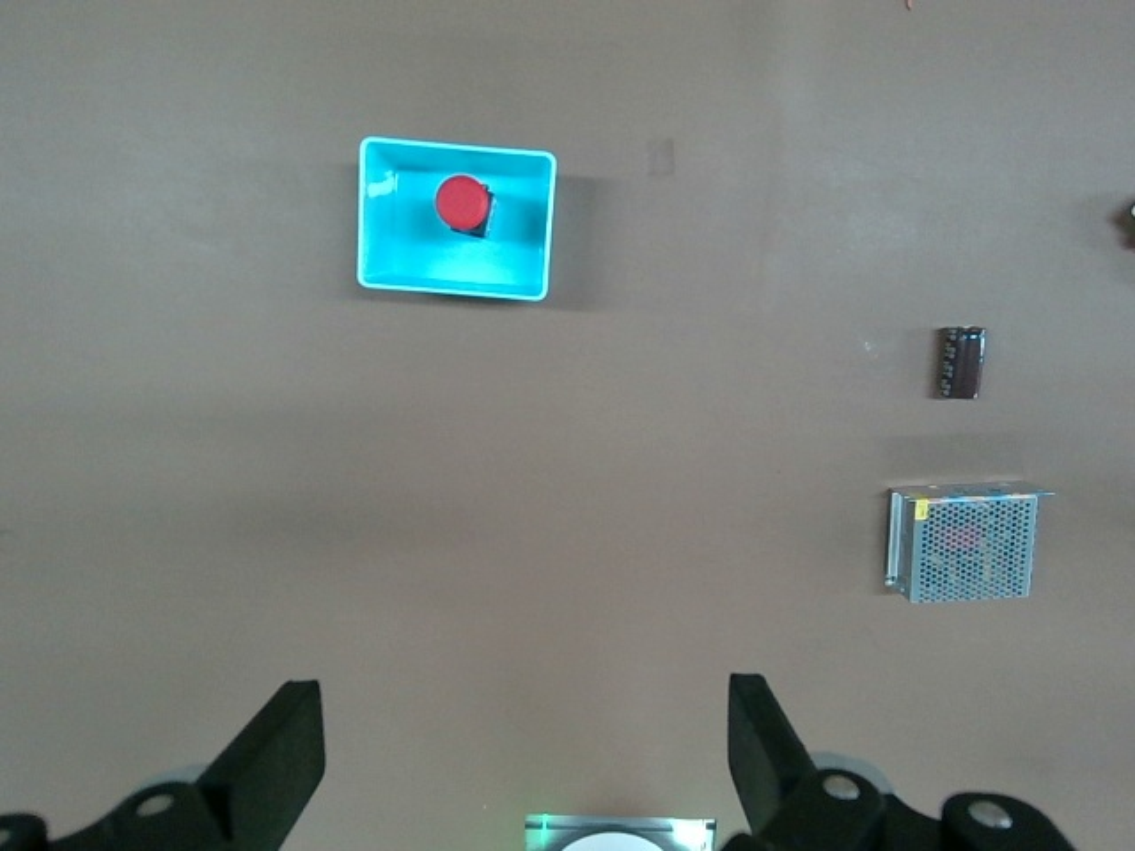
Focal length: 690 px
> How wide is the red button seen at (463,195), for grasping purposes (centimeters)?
My estimate is 3.8 cm.
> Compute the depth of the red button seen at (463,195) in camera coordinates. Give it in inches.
It's about 19.6 in away.
